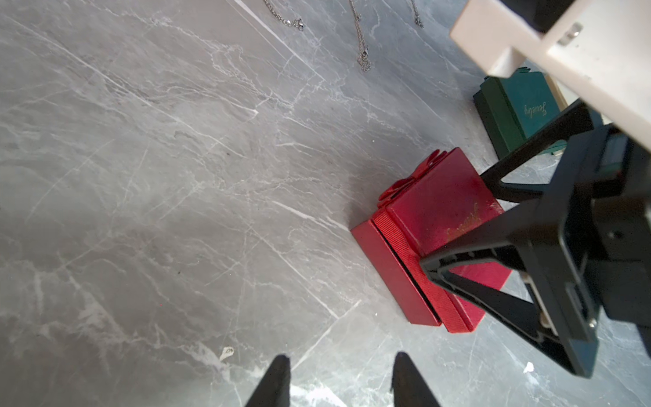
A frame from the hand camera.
### In this image, is the spot at (599, 399) over 60 cm away from the camera? (yes/no)
no

### In this image, is the spot at (392, 231) over 40 cm away from the camera? (yes/no)
no

### In this image, is the spot at (432, 247) over 43 cm away from the camera? (yes/no)
no

### In this image, is the spot at (99, 335) over 30 cm away from the camera? (yes/no)
no

### In this image, is the spot at (614, 281) over 5.1 cm away from the camera? (yes/no)
yes

### In this image, is the spot at (615, 252) over 20 cm away from the camera? (yes/no)
no

